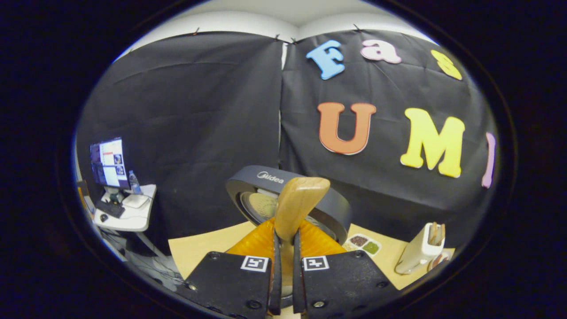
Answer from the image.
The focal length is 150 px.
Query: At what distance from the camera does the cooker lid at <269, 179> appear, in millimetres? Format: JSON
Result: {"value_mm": 152}
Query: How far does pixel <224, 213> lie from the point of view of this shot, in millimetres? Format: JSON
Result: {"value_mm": 1075}
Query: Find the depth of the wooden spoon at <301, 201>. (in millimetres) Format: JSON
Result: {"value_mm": 92}
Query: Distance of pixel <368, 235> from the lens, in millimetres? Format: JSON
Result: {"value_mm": 489}
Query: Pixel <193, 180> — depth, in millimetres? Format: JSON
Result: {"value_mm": 1012}
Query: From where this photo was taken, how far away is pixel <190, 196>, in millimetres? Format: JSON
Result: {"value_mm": 1015}
